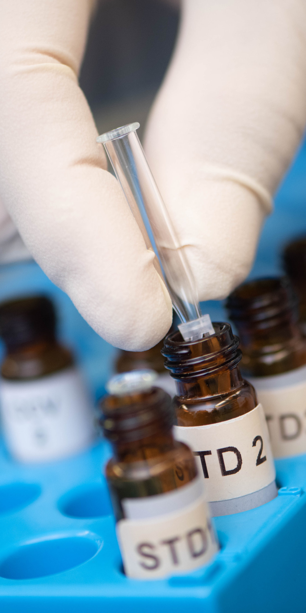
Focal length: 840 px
Guess how far the glass test tube seen at <155, 225> is from the lens. (in mm) Answer in a sentence. The range from the camera to the glass test tube seen at <155, 225> is 133 mm.
distance from camera to the white label on bottle seen at <166, 534>? (in mm) Answer in a sentence. The z-distance from the camera to the white label on bottle seen at <166, 534> is 115 mm.
I'd like the distance from the camera to the amber glass bottle seen at <153, 483>. (in mm) Answer in a sentence. The range from the camera to the amber glass bottle seen at <153, 483> is 115 mm.
the depth at the bottle neck seen at <204, 363>? (in mm) Answer in a sentence. Looking through the camera, the bottle neck seen at <204, 363> is about 128 mm away.
